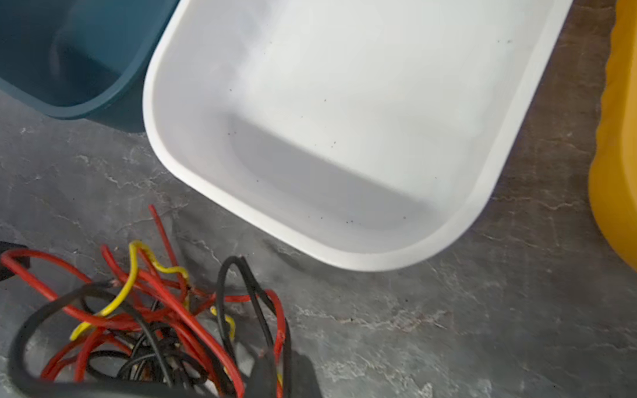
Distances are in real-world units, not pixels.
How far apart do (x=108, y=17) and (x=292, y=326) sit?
9.99 inches

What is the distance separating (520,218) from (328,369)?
0.385 ft

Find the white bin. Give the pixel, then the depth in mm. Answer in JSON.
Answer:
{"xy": [379, 1], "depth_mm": 230}

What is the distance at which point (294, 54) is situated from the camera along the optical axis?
0.238 m

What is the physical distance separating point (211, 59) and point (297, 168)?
78 millimetres

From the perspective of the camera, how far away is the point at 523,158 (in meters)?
0.205

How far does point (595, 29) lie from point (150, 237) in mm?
271

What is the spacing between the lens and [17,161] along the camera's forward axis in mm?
281

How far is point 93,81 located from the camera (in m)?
0.272

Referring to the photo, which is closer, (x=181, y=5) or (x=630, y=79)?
(x=630, y=79)

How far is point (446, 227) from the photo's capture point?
0.474 feet

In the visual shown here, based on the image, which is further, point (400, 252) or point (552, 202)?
point (552, 202)

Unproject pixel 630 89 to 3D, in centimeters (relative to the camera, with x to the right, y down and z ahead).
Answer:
(10.2, -3.5, 13.8)

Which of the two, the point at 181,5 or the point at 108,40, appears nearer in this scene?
the point at 181,5

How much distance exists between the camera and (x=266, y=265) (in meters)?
0.225

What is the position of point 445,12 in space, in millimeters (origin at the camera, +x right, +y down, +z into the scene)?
(71, -100, 221)

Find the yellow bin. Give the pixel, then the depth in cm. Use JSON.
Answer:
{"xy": [620, 182], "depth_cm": 14.3}

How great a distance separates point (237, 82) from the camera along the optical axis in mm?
239

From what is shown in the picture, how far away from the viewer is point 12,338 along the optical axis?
257 millimetres

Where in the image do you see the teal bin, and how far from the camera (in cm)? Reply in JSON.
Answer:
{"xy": [52, 1], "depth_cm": 26.9}
